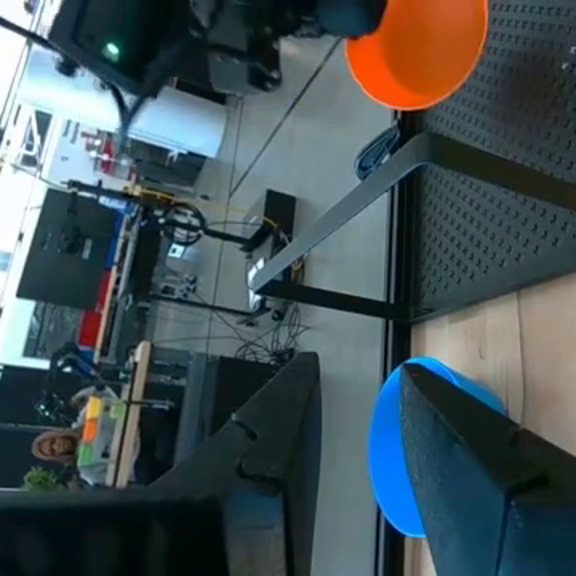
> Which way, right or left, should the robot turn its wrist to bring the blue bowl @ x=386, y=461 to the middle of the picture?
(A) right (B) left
(A)
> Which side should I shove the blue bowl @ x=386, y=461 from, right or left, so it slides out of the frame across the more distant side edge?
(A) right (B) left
(A)
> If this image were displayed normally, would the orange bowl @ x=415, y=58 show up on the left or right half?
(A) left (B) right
(B)
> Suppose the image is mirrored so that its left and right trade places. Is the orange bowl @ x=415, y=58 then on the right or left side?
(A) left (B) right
(A)
